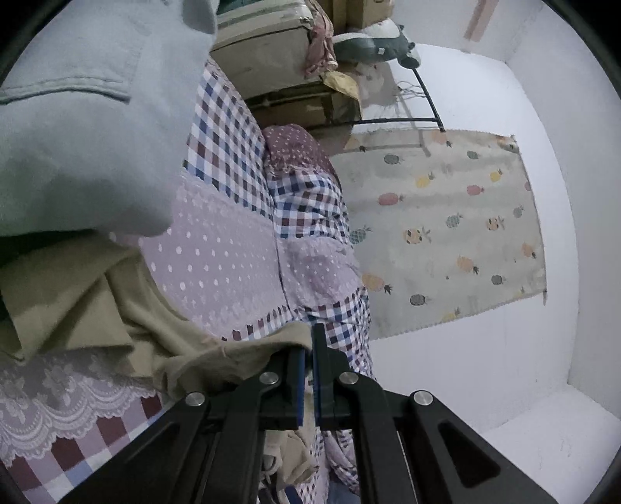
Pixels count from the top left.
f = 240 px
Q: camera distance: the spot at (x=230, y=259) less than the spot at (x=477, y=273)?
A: yes
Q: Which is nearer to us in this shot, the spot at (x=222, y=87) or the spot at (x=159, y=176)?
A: the spot at (x=159, y=176)
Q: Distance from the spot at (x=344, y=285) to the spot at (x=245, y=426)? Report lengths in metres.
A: approximately 0.753 m
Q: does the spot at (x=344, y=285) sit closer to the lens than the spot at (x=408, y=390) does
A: yes
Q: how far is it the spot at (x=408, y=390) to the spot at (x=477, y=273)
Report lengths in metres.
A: approximately 0.826 m
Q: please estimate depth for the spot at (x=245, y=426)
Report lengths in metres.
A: approximately 0.055 m
